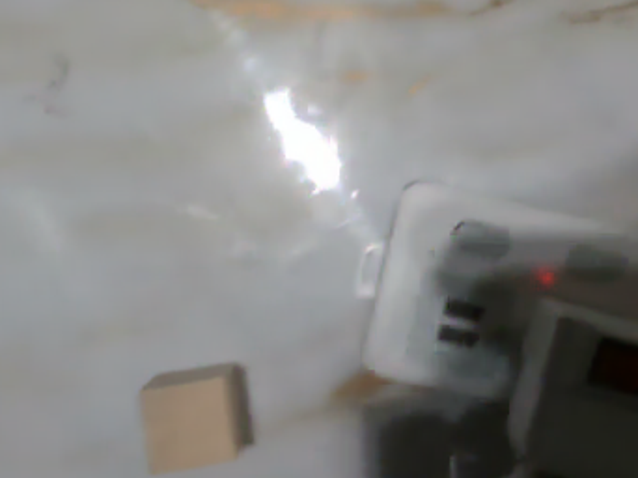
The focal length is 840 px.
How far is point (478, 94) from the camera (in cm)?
32.0
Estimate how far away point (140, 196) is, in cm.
31.5
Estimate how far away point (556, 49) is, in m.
0.32
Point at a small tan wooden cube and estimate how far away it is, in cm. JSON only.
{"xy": [193, 400], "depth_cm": 29.4}
